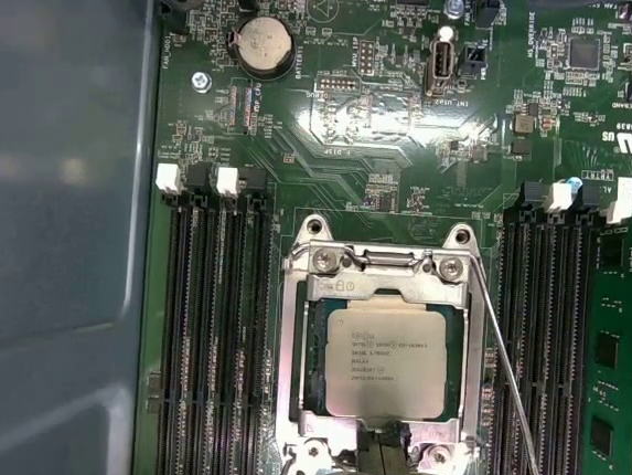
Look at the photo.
Tell me if the cpu would slide into a 0.097 m opening without touching the sides. True or false? True
What's the depth of the socket in this frame? Reply in plain English. Approximately 0.163 m.
